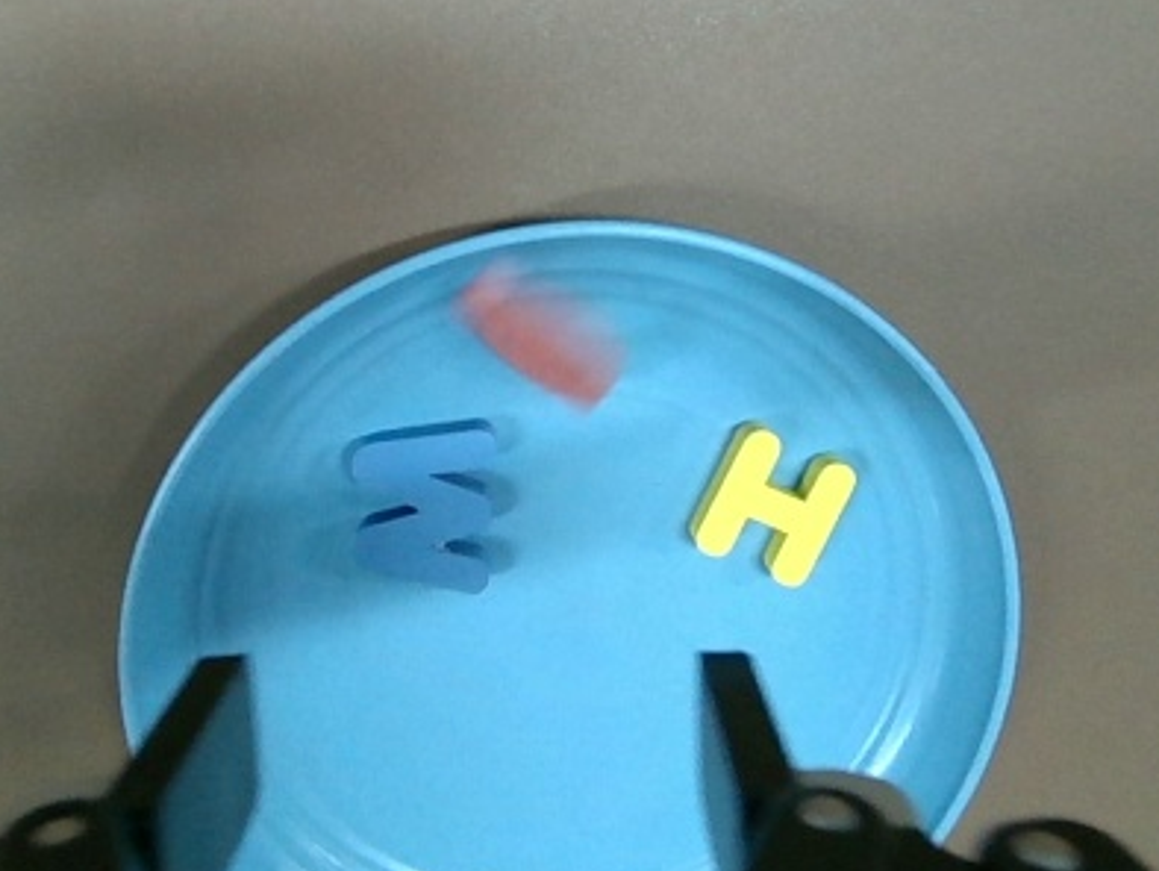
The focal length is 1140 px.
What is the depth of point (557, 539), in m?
0.261
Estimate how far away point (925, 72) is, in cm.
25.4
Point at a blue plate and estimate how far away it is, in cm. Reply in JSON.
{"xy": [480, 760], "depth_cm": 26.9}
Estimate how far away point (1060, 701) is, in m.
0.287
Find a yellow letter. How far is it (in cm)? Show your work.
Position in the image: (742, 495)
Endpoints: (716, 478), (829, 534)
Size in the image = sqrt((829 - 716)^2 + (534 - 478)^2) = 126 px
True size ≈ 3.0 cm
Distance from the camera = focal length * true size / size in the image = 1140 * 3.0 / 126 = 27.1 cm
